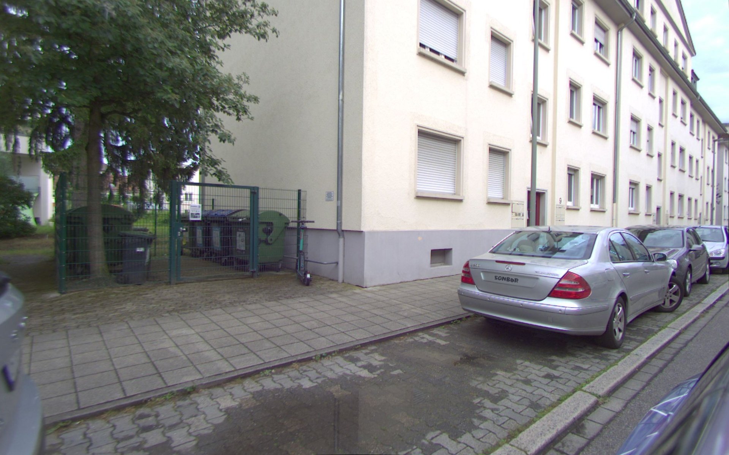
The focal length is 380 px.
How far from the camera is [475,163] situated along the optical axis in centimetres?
987

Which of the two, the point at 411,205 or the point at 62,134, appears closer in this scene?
the point at 411,205

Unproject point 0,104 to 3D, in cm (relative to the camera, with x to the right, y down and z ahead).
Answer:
(-672, -214, 706)

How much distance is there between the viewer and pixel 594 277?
420cm

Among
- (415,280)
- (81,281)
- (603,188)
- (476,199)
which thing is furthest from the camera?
(603,188)

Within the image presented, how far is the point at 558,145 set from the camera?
13052 millimetres

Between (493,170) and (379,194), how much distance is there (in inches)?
183

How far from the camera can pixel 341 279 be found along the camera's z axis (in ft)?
25.6

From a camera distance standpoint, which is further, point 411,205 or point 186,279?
point 411,205

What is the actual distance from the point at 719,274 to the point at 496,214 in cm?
700

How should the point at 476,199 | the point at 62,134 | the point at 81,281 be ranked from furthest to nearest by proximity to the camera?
1. the point at 62,134
2. the point at 476,199
3. the point at 81,281

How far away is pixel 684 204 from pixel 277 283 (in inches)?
1195

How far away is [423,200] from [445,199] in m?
0.81

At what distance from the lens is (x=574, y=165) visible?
1408cm

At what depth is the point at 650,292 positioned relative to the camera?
5.31 metres

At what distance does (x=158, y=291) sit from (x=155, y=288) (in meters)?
0.26

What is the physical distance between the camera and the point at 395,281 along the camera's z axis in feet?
25.9

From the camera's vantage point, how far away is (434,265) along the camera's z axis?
891 cm

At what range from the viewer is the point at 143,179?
59.9 feet

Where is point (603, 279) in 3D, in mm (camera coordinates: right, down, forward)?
(2756, 610, 4263)

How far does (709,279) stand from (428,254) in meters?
7.35

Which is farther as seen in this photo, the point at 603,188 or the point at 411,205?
the point at 603,188

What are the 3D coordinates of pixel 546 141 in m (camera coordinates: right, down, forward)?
(6.26, -2.61, 12.61)
